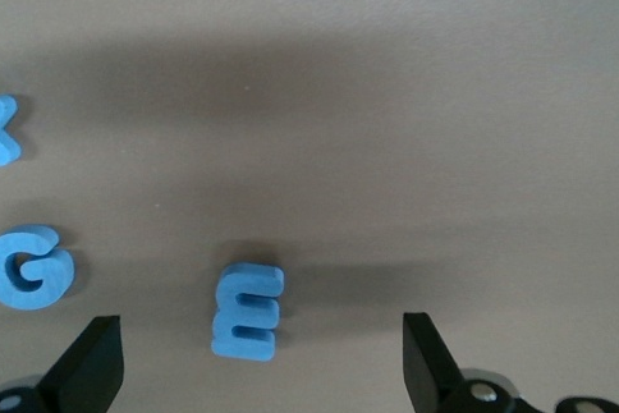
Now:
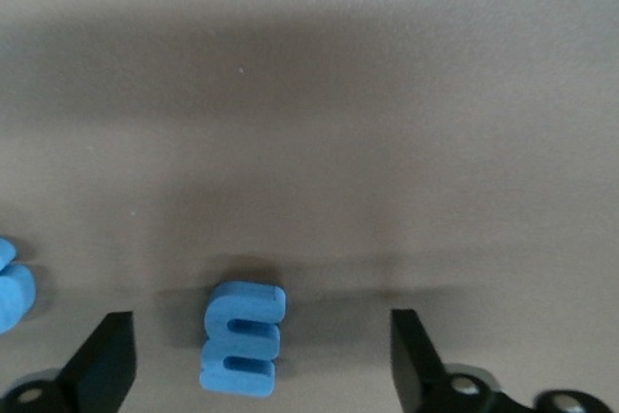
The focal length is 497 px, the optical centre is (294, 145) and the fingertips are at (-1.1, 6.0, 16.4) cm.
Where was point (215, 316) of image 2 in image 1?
[225, 291]
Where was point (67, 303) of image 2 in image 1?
[101, 282]
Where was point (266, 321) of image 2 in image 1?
[267, 295]
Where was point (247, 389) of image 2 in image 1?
[251, 354]
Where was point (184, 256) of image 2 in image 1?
[199, 241]
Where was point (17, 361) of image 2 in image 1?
[57, 333]
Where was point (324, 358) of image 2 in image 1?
[317, 327]
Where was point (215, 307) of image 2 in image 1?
[225, 283]
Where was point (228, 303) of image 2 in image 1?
[235, 280]
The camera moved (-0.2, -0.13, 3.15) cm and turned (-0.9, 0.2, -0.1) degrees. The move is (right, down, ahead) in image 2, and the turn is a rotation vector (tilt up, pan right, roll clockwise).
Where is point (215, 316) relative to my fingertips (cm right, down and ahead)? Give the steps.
Same point in image 1: (225, 291)
Lens distortion: small
Without the rotation = (225, 291) rotated by (0.9, -0.2, 0.1) degrees = (223, 283)
Shift in y = 283 - 316 = -33 px
Pixels from centre = 283 - 145 = 138 px
Depth = (focal length * move down - pixels from centre * move ahead) / shift = (497 * (-0.13) - 138 * 3.15) / (-33) = (-64.61 - 434.7) / (-33) = -499.31 / (-33) = 15.1 cm
Right of the camera = (x - centre x) * depth / focal length = (215 - 294) * 15.1 / 497 = -2.4 cm
Down from the camera = (y - centre y) * depth / focal length = (316 - 145) * 15.1 / 497 = 5.2 cm
From the fingertips = (right, down, depth) - fingertips = (-2.4, 5.2, 15.1) - (-1.1, 6.0, 16.4) = (-1.3, -0.8, -1.3) cm
Between the fingers? yes
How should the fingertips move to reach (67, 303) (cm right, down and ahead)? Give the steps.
Same point in image 1: (101, 282)
Lens distortion: small
Without the rotation = (101, 282) rotated by (0.9, -0.2, 0.1) degrees = (100, 273)
Shift in x = 100 - 67 = 33 px
Pixels from centre = 100 - 294 = -194 px
Depth = (focal length * move right - pixels from centre * move ahead) / shift = (497 * (-0.2) - (-194) * 3.15) / 33 = (-99.4 - (-611.1)) / 33 = 511.7 / 33 = 15.5 cm
Right of the camera = (x - centre x) * depth / focal length = (67 - 294) * 15.5 / 497 = -7.1 cm
Down from the camera = (y - centre y) * depth / focal length = (303 - 145) * 15.5 / 497 = 4.9 cm
From the fingertips = (right, down, depth) - fingertips = (-7.1, 4.9, 15.5) - (-1.1, 6.0, 16.4) = (-6.0, -1.1, -0.9) cm
Between the fingers? no
